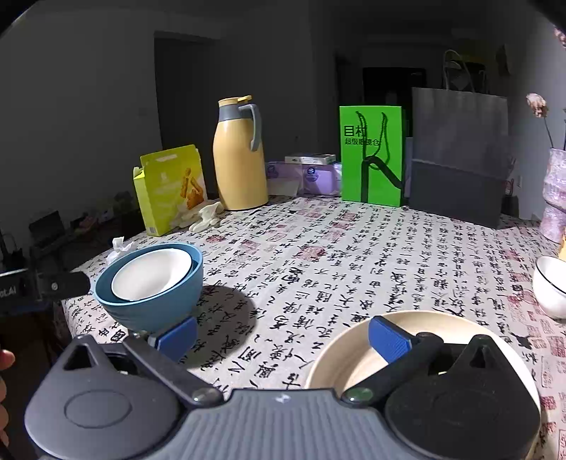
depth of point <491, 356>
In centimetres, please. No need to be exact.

Looks like 6 cm.

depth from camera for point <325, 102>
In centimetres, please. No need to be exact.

I'd say 280 cm.

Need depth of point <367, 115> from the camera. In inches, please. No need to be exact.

About 24 in from the camera.

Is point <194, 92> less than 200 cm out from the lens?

no

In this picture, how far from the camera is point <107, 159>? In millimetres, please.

Estimated at 2045 mm.

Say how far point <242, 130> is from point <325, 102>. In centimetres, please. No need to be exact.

They're about 274 cm apart.

